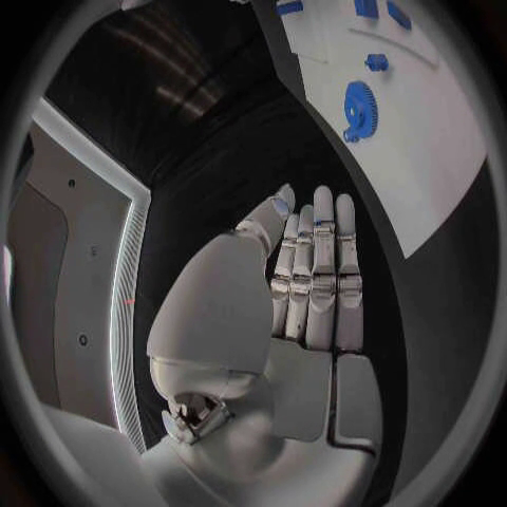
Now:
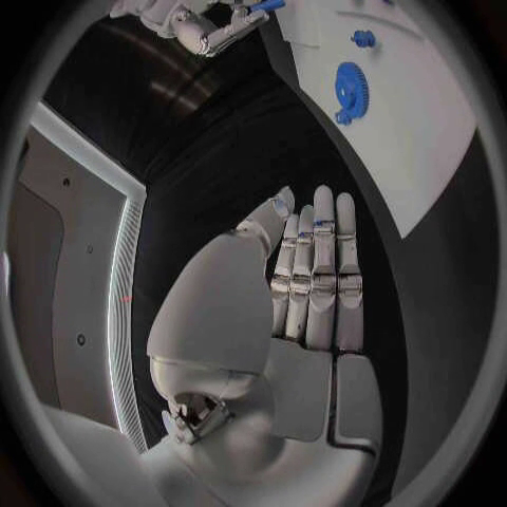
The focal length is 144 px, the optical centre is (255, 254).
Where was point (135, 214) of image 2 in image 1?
[140, 219]
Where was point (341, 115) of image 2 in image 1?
[349, 133]
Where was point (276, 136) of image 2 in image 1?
[281, 145]
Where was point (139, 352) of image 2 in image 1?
[140, 353]
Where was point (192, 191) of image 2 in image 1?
[197, 197]
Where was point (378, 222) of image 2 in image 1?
[383, 240]
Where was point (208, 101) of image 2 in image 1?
[214, 108]
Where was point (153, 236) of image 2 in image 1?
[157, 240]
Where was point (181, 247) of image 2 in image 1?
[185, 253]
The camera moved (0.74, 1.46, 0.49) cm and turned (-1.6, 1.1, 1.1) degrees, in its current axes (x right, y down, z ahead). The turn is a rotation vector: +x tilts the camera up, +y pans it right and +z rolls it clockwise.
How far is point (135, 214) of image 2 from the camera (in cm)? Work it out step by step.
In image 1: (140, 219)
Lens distortion: too large to triangulate
Estimated depth ≈ 145.8 cm
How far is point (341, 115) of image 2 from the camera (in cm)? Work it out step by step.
In image 1: (349, 133)
Lens distortion: too large to triangulate
Estimated depth ≈ 14.9 cm
